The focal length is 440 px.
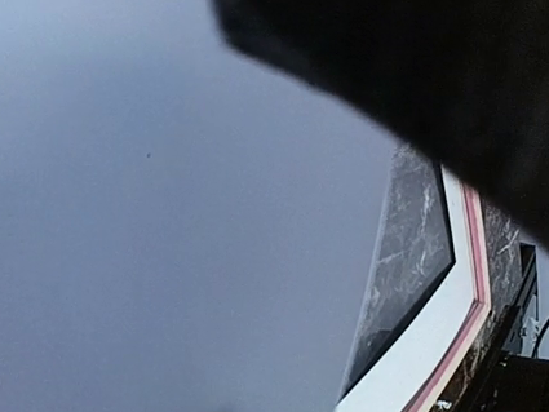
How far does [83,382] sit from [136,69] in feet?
0.323

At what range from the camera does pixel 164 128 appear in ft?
0.461

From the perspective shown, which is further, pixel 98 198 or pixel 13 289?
pixel 98 198

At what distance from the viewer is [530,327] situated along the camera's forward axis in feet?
1.701

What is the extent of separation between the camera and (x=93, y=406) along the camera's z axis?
0.373 feet

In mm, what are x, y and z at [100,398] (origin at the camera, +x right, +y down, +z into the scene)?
(-50, 57, 115)

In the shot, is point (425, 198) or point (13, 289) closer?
point (13, 289)

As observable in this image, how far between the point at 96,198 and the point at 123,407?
0.064 metres

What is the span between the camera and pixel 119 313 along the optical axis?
0.123 m

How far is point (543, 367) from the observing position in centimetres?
36.4

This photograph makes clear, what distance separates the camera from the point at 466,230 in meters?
0.322

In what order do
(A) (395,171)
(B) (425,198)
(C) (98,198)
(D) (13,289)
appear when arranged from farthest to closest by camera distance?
(B) (425,198), (A) (395,171), (C) (98,198), (D) (13,289)

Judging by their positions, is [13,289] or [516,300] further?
[516,300]

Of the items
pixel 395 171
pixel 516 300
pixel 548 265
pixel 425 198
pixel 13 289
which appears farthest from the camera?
pixel 548 265

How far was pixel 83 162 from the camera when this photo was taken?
0.384 ft

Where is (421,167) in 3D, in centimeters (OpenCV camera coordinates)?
(9.7, -2.5, 28.1)

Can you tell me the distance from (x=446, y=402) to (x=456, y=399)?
0.97 inches

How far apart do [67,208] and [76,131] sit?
0.022 meters

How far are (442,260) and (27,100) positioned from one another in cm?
28.0

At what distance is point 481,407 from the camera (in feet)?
1.198

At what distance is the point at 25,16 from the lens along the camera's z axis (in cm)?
10.1

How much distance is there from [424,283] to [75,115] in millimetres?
240

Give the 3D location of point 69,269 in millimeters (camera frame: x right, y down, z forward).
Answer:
(-56, 18, 112)
